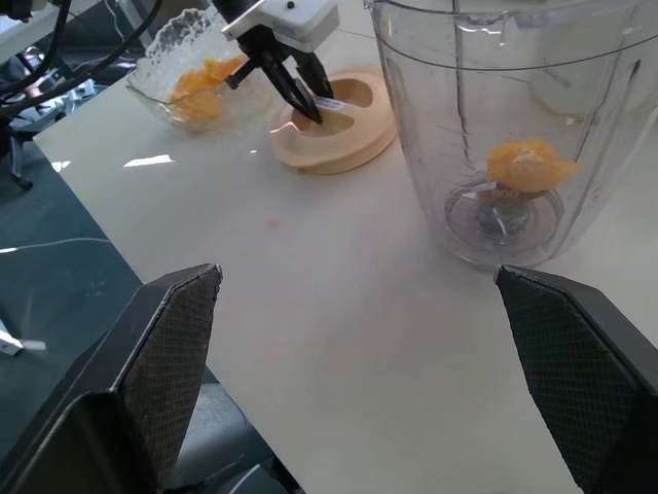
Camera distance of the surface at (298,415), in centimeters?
About 24.3 cm from the camera.
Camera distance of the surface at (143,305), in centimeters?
About 7.0 cm from the camera.
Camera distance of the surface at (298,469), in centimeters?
About 22.5 cm from the camera.
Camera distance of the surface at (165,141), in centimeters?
About 47.5 cm from the camera.
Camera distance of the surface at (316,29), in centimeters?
About 28.7 cm from the camera.
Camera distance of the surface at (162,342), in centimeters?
About 6.6 cm from the camera.
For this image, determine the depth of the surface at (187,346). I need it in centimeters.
Close to 7.6 cm.
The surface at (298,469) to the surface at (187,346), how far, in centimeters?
That's roughly 18.2 cm.
